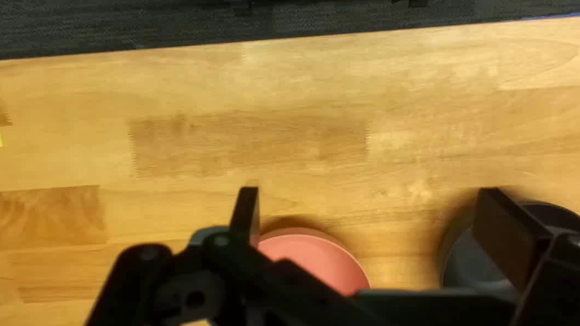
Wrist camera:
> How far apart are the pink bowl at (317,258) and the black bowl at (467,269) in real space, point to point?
about 184 millimetres
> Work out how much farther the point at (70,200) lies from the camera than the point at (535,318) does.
about 408 millimetres
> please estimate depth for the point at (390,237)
about 490 millimetres
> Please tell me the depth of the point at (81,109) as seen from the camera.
about 456 millimetres
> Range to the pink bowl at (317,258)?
about 496 millimetres
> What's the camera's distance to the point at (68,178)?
about 478 millimetres
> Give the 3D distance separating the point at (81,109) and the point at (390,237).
about 391 millimetres
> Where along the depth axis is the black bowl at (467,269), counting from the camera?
about 494 millimetres
